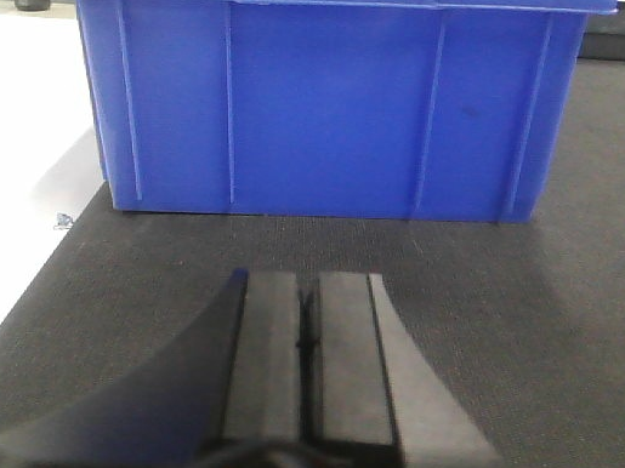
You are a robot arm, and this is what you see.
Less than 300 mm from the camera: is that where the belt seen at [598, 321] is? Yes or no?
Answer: no
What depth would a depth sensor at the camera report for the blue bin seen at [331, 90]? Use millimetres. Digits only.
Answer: 393
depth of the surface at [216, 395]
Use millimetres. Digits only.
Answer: 76
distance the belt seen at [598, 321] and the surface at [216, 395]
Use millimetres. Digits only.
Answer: 335
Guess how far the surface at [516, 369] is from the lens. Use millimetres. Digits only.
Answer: 319
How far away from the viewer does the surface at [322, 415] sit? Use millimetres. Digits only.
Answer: 78
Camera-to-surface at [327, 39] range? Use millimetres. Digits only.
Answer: 374
